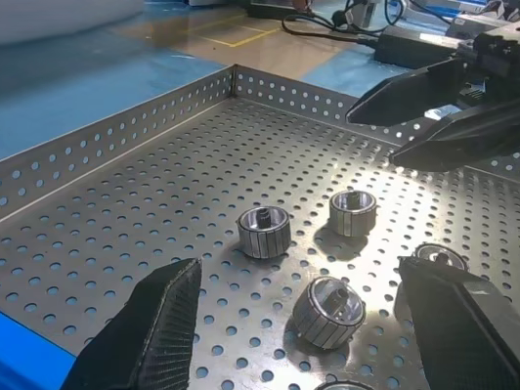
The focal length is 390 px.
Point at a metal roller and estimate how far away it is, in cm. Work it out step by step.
Position in the image: (328, 313)
Endpoints: (305, 290), (350, 336)
Size in the image = sqrt((350 - 305)**2 + (336 - 290)**2) = 64 px
True size ~ 3.4 cm
Distance = focal length * true size / size in the image = 390 * 3.4 / 64 = 20.7 cm
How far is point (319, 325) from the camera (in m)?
0.203
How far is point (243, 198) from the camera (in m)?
0.327
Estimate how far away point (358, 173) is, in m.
0.374
